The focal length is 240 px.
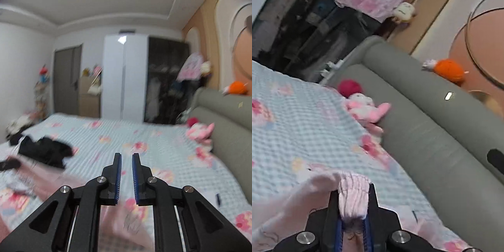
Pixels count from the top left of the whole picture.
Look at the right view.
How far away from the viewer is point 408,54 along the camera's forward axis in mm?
1535

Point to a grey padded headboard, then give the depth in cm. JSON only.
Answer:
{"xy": [433, 128], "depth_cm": 113.1}

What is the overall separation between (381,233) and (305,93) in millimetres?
1158

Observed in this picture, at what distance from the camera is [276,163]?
677mm

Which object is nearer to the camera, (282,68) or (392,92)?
(392,92)

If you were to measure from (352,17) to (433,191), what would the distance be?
185.4 cm

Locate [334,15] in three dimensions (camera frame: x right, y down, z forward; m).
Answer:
(-0.383, -1.039, 2.032)

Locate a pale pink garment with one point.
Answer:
(295,201)

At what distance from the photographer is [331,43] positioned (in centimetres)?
219.1

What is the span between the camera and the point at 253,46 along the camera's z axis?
1756mm

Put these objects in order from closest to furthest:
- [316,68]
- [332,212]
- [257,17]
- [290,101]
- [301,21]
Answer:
[332,212] < [290,101] < [257,17] < [301,21] < [316,68]

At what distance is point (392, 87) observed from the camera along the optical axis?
1.367 metres

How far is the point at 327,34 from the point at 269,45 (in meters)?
0.560

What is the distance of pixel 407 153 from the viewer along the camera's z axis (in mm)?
1086

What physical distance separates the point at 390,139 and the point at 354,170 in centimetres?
36.1

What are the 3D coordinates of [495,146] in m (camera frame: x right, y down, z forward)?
(0.510, 0.086, 0.939)

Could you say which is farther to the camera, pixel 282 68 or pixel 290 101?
pixel 282 68

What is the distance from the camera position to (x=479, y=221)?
845 millimetres

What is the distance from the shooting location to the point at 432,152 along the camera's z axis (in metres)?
1.048
